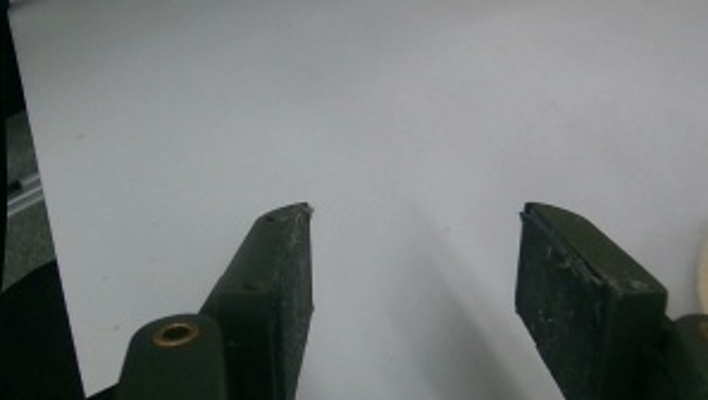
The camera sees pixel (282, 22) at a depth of twenty-four centimetres.
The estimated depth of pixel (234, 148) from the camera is twenty centimetres.
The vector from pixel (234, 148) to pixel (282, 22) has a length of seven centimetres.
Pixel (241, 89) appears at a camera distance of twenty-two centimetres.
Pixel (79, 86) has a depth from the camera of twenty-four centimetres.
